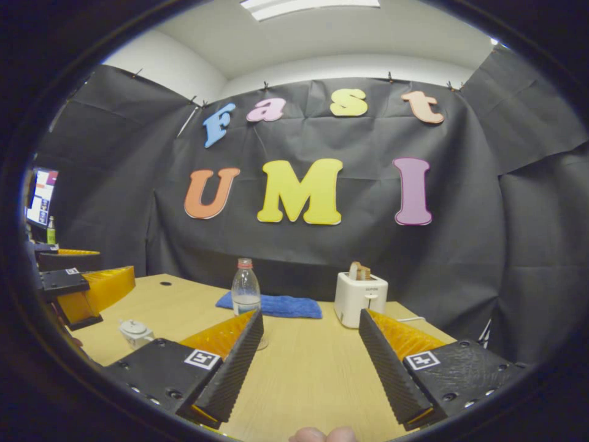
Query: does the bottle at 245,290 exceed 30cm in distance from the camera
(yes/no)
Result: yes
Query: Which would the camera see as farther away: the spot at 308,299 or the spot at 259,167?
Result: spot at 259,167
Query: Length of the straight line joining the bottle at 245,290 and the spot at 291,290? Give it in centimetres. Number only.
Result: 40.9
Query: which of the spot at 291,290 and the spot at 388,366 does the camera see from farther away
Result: spot at 291,290
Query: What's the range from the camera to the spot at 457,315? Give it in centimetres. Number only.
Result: 45.5
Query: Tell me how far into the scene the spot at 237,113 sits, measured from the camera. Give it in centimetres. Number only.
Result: 111.2
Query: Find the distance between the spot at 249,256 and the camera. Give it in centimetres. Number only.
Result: 79.2
